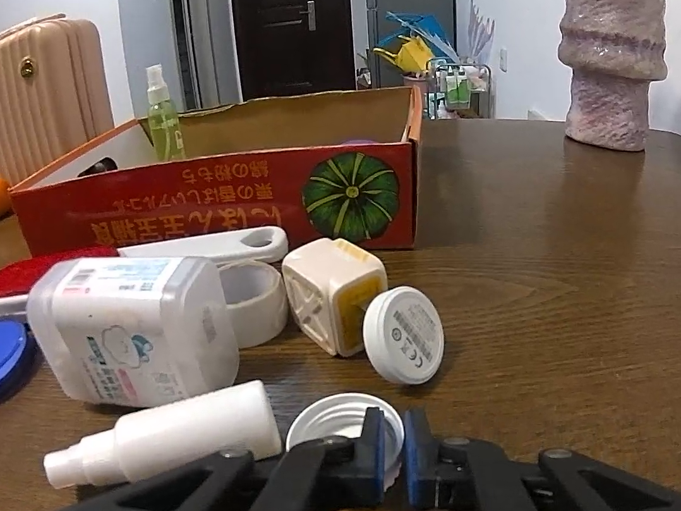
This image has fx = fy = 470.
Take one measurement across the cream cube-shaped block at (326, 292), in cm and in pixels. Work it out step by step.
True size: about 5.0 cm
Opposite edges: (309, 337), (348, 241)
Size in the image = sqrt((348 - 309)^2 + (337 - 241)^2) = 104 px
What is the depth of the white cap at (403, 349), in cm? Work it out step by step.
True size: about 3.9 cm
Opposite edges: (403, 286), (403, 384)
Size in the image = 384 - 286 = 98 px
Depth = focal length * true size / size in the image = 470 * 3.9 / 98 = 18.7 cm
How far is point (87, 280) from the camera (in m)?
0.159
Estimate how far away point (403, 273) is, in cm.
27.7
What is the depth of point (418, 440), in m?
0.118
